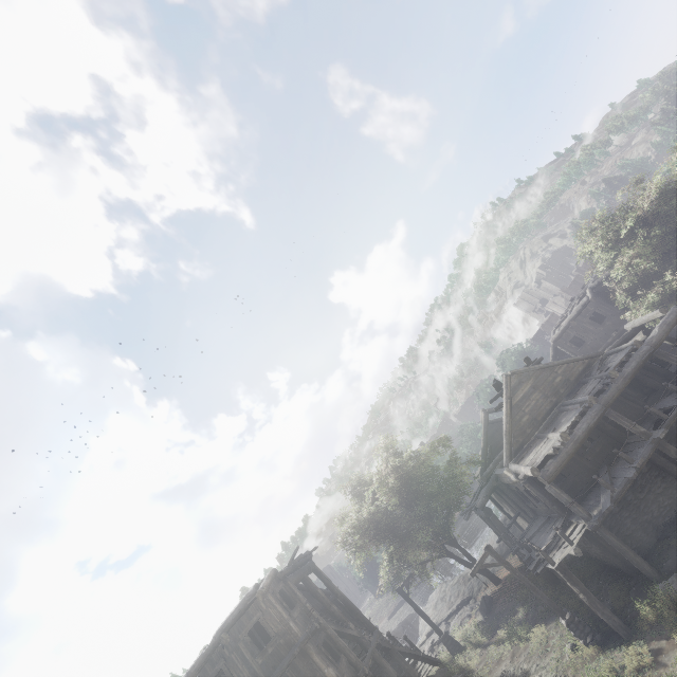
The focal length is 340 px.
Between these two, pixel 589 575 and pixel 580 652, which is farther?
pixel 589 575

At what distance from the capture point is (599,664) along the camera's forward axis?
12.3m

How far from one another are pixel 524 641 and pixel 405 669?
258 inches

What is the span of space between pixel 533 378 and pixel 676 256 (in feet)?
46.6

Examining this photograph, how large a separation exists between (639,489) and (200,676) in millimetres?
21499

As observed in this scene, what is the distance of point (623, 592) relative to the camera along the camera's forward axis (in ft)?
45.6

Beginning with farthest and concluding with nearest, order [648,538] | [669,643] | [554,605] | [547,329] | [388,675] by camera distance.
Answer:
[547,329] > [388,675] > [648,538] > [554,605] > [669,643]

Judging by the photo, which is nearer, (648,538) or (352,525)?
(648,538)

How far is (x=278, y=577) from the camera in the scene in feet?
56.1

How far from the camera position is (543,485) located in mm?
16984

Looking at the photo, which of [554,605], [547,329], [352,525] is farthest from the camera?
[547,329]

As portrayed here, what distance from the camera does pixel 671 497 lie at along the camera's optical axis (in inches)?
607

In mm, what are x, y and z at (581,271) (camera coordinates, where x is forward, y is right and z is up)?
(69188, 49620, 13729)

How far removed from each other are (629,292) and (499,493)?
670 inches

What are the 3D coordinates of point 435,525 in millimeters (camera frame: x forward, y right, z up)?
(25625, 7327, -14134)

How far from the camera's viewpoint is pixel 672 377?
1755 cm

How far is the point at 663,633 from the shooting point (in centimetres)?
1135

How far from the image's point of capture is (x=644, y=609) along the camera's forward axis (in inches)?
483

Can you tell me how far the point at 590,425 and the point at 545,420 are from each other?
9.64 feet

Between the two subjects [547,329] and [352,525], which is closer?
[352,525]

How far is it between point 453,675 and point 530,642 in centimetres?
532

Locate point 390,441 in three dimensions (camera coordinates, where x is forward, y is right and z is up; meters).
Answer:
(28.58, 4.42, -8.71)

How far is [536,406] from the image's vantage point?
1888 cm
